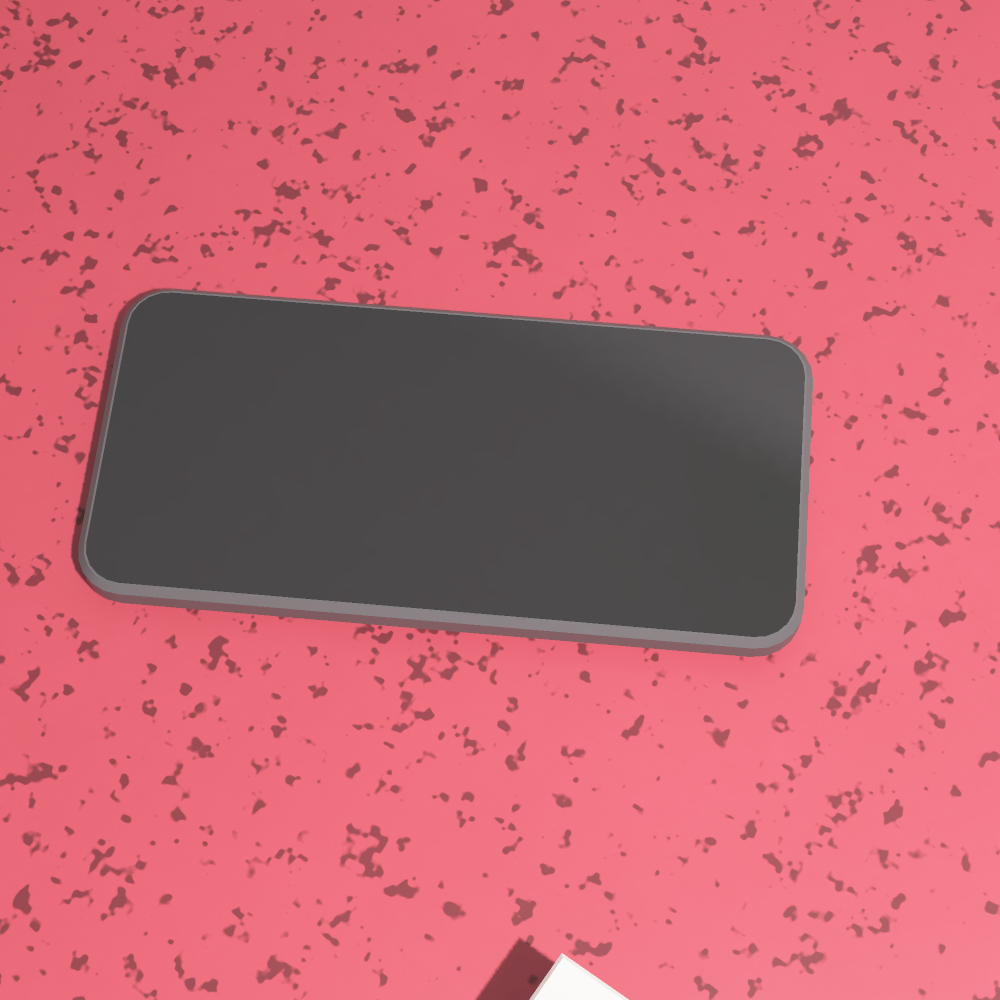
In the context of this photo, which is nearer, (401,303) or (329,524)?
(329,524)

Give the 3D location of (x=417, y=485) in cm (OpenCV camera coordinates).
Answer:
(-1.8, -0.3, 45.6)

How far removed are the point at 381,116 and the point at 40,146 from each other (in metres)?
0.081

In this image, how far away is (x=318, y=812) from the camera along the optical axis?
0.434 meters

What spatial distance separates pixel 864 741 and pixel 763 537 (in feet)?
0.156

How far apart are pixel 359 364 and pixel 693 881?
0.134 m

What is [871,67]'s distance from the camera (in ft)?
1.672

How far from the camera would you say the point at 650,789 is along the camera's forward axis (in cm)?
43.6

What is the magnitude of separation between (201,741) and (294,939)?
46mm

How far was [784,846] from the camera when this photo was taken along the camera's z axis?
430 millimetres

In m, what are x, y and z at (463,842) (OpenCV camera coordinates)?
(-0.007, 0.069, 0.431)

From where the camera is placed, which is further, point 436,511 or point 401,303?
point 401,303

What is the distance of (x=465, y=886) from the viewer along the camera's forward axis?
0.428 metres

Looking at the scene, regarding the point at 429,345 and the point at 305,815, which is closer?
the point at 305,815

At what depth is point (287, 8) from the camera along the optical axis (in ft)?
1.701

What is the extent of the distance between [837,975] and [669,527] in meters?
0.098

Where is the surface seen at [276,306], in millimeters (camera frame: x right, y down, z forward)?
(-50, -43, 474)

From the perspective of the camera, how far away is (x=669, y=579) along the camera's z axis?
44.6cm

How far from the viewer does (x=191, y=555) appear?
449 millimetres

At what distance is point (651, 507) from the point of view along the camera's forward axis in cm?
45.3

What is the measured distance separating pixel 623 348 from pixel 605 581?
56 millimetres
